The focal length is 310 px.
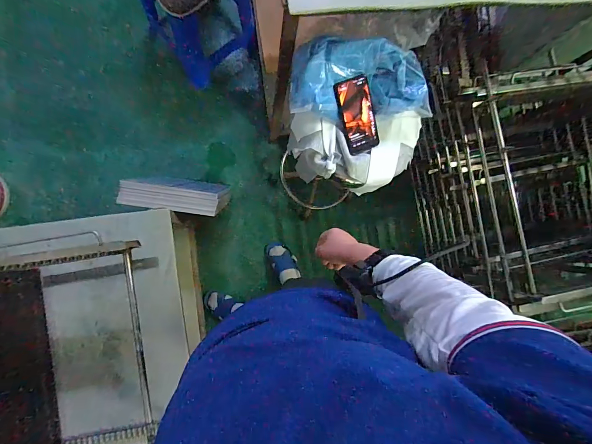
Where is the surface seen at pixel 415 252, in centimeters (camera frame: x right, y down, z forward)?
(48.1, 12.2, 126.7)

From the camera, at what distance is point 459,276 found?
1.056m

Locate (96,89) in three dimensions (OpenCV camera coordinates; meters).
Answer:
(-0.815, -0.543, 1.240)

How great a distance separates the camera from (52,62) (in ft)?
3.845

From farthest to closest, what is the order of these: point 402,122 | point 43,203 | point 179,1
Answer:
point 43,203 → point 179,1 → point 402,122

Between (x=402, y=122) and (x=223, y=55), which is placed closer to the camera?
(x=402, y=122)

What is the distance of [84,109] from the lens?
125.6cm

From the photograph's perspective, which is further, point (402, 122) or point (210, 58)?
point (210, 58)

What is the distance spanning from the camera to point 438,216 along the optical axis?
111.6cm

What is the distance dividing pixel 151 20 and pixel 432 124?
112.3 cm

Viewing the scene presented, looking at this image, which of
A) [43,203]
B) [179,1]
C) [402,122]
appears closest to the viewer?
[402,122]

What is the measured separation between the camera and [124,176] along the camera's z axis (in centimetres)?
134.3

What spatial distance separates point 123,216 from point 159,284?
197 millimetres

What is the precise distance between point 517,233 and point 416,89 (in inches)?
18.24

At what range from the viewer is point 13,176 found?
1.203 meters

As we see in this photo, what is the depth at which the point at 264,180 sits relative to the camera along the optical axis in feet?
4.313

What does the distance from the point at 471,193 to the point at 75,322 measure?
1.135 metres

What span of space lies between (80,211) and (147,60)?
2.269 ft

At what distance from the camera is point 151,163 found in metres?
1.354

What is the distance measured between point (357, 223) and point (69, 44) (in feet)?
4.524

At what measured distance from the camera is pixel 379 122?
2.396 ft

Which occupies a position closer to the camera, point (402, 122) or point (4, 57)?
point (402, 122)

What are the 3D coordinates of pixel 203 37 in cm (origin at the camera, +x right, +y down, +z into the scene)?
(-36.4, -72.0, 120.2)
